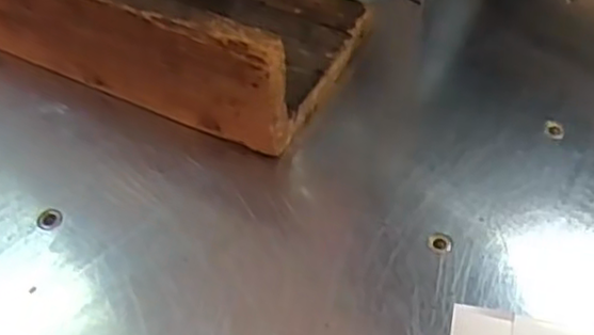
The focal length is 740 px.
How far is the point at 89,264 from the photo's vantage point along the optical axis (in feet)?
1.590

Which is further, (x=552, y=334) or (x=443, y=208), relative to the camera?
(x=443, y=208)

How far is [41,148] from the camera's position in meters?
0.536

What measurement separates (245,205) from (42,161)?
15.2 centimetres

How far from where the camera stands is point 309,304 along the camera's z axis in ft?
1.517

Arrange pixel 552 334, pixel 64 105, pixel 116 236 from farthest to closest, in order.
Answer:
pixel 64 105, pixel 116 236, pixel 552 334

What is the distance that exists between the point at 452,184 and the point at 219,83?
17.5 centimetres

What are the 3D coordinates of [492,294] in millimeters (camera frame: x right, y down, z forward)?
(121, 80, 462)

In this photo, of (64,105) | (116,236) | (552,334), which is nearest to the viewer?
(552,334)

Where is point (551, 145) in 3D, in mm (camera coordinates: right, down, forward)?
(181, -15, 535)

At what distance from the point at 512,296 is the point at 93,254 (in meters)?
0.272

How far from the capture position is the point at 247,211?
0.510 metres

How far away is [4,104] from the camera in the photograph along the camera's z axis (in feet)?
1.853

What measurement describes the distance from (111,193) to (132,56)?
9.8cm

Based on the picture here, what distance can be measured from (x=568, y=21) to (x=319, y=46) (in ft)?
1.229

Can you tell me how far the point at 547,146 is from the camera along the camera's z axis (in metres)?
0.535

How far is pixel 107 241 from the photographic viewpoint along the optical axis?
0.494 m

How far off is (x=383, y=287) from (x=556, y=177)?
0.149 metres

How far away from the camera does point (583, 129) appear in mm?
826

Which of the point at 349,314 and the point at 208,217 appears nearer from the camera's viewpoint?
the point at 349,314

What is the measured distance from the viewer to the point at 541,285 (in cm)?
46.3

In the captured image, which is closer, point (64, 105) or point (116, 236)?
point (116, 236)

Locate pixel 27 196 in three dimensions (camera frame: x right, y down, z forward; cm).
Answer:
(-19.0, 2.1, 51.5)
